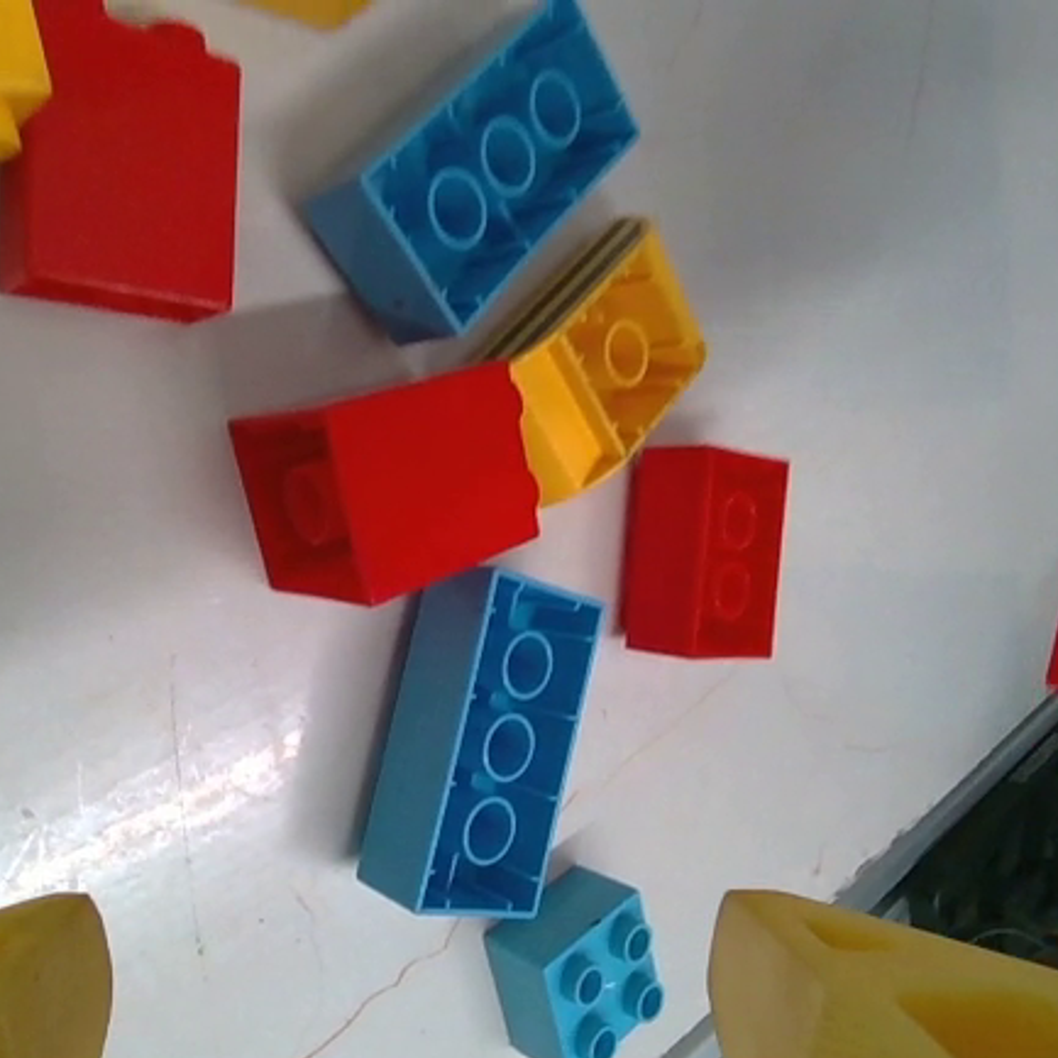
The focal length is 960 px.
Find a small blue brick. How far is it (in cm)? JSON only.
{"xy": [580, 971], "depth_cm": 20.0}
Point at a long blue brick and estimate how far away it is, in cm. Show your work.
Location: (480, 741)
Edges: (439, 911), (517, 575)
Apparent size = √((517 − 439)² + (911 − 575)²) = 345 px
Real size ≈ 6.3 cm
Depth = focal length × real size / apparent size = 960 × 6.3 / 345 = 17.5 cm
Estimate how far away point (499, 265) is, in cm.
17.2
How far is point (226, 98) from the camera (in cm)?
14.5
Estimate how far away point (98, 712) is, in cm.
15.6
